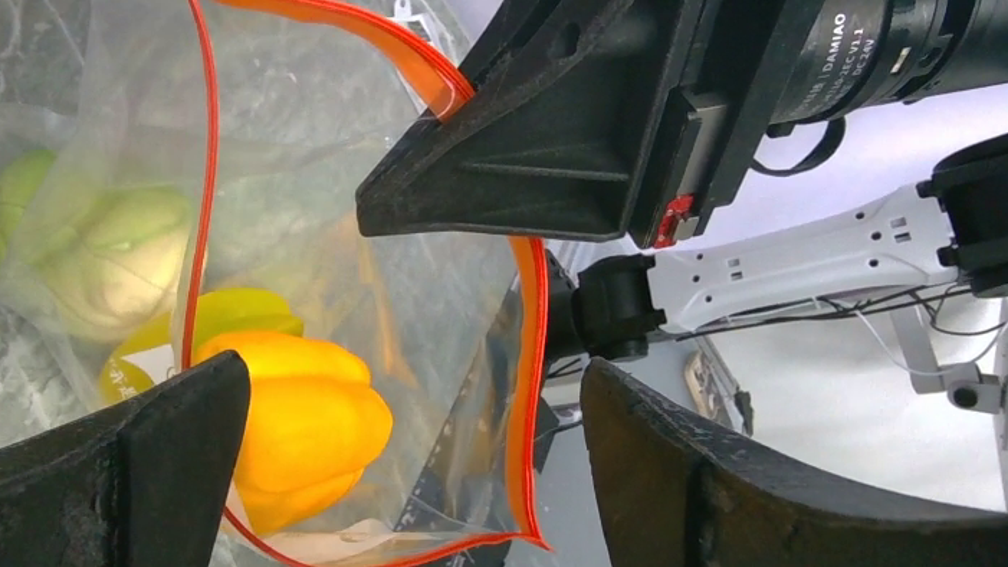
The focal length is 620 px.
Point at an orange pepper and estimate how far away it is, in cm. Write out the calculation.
Location: (302, 423)
Edge pixels: (278, 332), (330, 506)
Span in the image = sqrt((330 - 278)**2 + (506 - 332)**2) = 182 px
True span ~ 7.3 cm
Distance from the camera = focal length * true span / span in the image = 620 * 7.3 / 182 = 24.9 cm
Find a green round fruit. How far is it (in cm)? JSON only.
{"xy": [102, 252], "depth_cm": 26.9}
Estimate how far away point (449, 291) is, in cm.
55.1
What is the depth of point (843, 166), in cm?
67.7
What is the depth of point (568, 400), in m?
0.621
